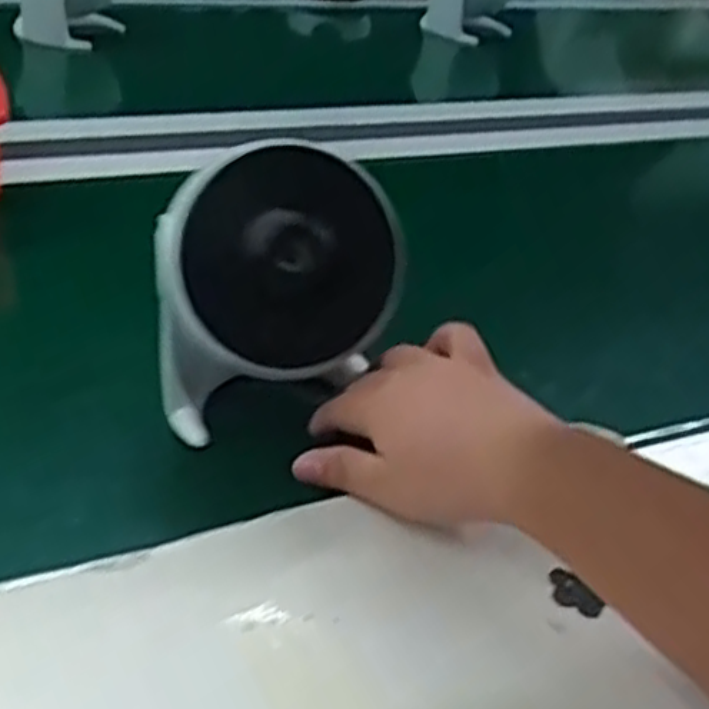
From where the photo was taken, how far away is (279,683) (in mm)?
358

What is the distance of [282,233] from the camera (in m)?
0.461

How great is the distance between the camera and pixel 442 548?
1.440 ft

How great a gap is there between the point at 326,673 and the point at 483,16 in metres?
1.071

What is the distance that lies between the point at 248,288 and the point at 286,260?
2.2cm

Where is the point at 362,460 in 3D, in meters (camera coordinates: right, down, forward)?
(0.003, 0.047, 0.441)

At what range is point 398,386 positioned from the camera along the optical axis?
44.4 cm

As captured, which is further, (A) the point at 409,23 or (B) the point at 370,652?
(A) the point at 409,23

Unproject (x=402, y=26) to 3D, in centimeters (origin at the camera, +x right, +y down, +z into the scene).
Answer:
(6.4, -43.8, 131.9)

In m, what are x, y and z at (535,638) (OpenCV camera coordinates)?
(0.070, 0.110, 0.392)

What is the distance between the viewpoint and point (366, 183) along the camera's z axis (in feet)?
1.568

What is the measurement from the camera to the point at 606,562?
1.232ft

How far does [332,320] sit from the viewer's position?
1.537 ft

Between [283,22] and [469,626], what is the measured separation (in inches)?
45.57

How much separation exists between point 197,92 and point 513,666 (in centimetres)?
121.4

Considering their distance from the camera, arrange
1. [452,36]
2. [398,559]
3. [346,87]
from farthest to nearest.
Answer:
[346,87] → [452,36] → [398,559]

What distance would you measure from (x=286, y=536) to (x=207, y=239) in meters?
0.141

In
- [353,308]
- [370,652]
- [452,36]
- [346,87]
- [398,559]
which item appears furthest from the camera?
[346,87]

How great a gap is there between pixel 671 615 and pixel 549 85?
180.7 centimetres

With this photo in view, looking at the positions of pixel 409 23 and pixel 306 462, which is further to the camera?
pixel 409 23

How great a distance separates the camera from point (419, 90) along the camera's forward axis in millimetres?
1328

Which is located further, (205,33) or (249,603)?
(205,33)

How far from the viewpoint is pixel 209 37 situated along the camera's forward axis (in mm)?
1401
